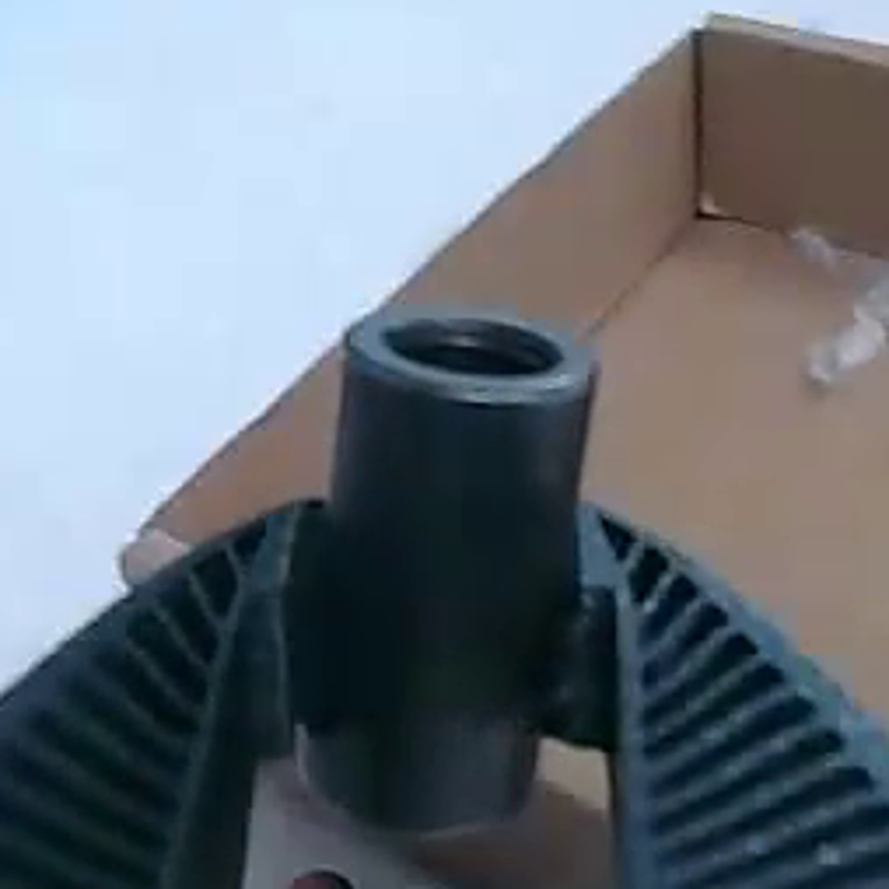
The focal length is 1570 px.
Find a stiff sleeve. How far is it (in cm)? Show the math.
Pixel: (463, 463)
Opposite edges: (316, 554), (579, 597)
Size in the image = √((579 − 316)² + (597 − 554)²) = 266 px
Actual size ≈ 2.1 cm
Distance = focal length × actual size ÷ size in the image = 1570 × 2.1 ÷ 266 = 12.4 cm
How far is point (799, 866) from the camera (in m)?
0.09
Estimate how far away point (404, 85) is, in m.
0.37
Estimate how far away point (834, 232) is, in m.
0.28
